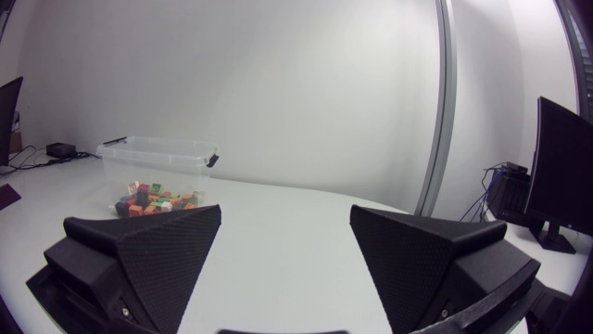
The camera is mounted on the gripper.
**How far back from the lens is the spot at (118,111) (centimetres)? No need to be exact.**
73

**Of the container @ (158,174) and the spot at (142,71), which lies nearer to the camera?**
container @ (158,174)

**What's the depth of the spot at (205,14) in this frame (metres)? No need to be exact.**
0.67

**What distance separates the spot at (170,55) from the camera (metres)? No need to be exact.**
0.70

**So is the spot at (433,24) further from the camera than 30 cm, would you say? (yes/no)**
Yes

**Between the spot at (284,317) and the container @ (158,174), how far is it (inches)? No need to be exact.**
14

